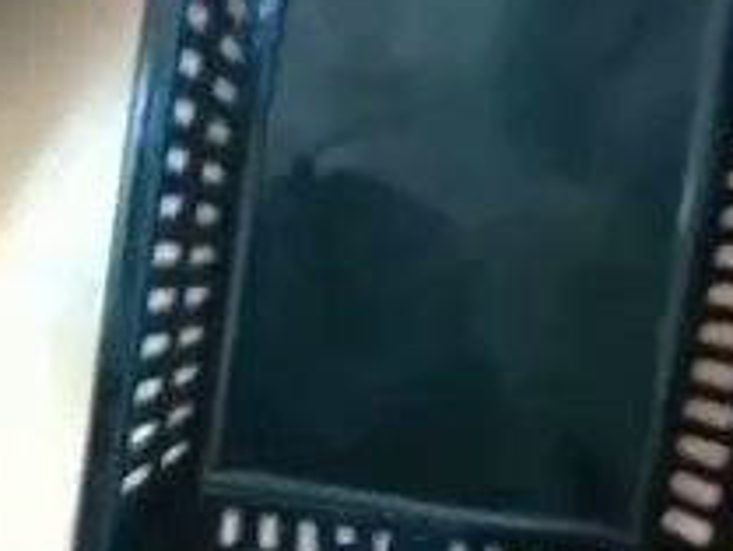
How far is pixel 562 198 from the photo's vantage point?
21.5cm

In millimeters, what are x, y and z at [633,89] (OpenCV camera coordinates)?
(48, -33, 215)

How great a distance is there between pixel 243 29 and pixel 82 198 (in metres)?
0.042

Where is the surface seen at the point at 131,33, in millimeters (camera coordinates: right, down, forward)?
(-43, -43, 207)

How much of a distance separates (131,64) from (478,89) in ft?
0.206

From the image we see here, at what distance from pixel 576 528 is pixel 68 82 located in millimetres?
125

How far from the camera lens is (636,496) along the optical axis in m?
0.216

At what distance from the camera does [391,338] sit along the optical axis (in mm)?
213

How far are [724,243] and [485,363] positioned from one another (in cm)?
4.7

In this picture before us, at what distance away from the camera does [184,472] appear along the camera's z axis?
197mm

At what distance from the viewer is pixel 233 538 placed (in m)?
0.195

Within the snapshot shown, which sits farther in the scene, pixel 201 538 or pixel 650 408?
pixel 650 408

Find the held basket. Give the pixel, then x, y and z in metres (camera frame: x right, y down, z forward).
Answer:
(545, 212), at (0.032, -0.011, 0.215)

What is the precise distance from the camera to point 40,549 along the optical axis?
207mm

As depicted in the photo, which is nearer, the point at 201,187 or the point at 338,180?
the point at 201,187

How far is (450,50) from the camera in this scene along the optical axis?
0.212m

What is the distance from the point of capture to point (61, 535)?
0.681ft

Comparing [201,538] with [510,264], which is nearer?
[201,538]
